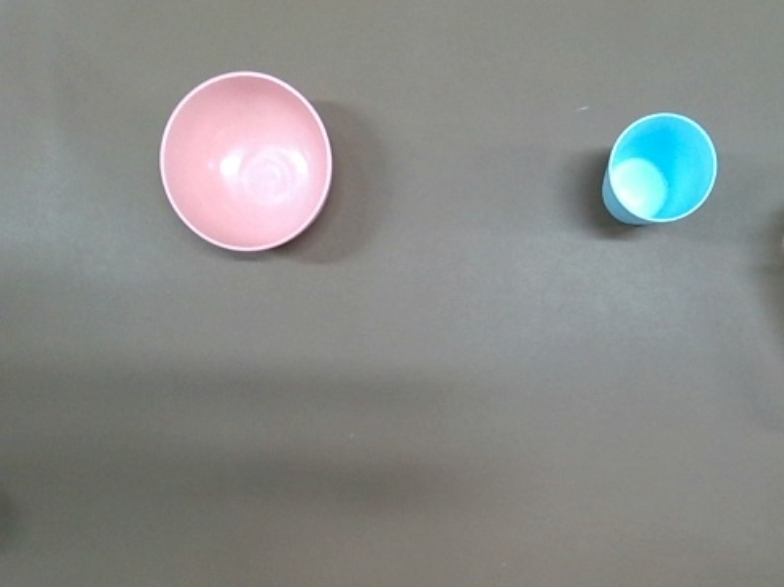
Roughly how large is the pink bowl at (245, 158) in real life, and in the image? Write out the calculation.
Actual size: about 13.4 cm
Edge pixels: (245, 73), (245, 250)
Size in the image = 250 - 73 = 177 px
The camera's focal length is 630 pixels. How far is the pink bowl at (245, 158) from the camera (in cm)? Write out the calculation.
Distance from the camera = focal length * actual size / size in the image = 630 * 13.4 / 177 = 47.7 cm
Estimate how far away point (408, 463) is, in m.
0.550
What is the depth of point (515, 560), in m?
0.557
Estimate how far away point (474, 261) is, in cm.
52.9
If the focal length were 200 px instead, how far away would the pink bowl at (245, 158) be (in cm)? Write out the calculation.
Distance from the camera = focal length * actual size / size in the image = 200 * 13.4 / 177 = 15.1 cm
